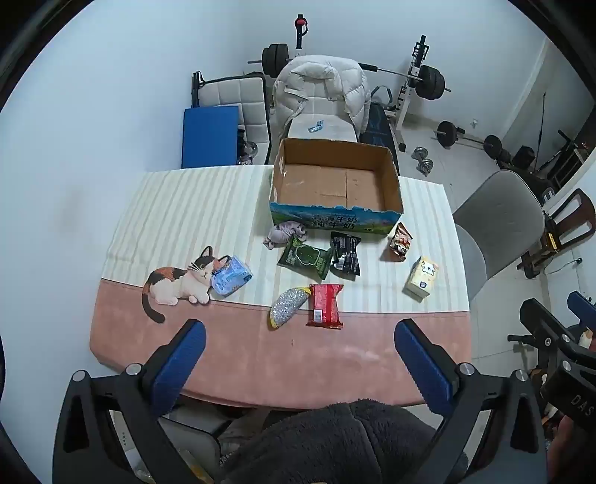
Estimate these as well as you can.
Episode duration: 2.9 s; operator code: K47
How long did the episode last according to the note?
2.9 s

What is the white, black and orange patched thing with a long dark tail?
A calico cat figure

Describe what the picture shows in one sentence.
A table holds an open cardboard box, several snack packets and a cat figure, with robot gripper arms in the foreground and weightlifting equipment behind.

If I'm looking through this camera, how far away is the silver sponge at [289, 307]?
52.0 centimeters

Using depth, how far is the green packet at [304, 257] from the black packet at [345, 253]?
11.0 centimeters

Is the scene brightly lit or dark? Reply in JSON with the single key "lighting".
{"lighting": "brightly lit"}

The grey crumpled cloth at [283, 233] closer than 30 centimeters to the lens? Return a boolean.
false

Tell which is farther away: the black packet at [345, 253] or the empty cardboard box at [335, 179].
the empty cardboard box

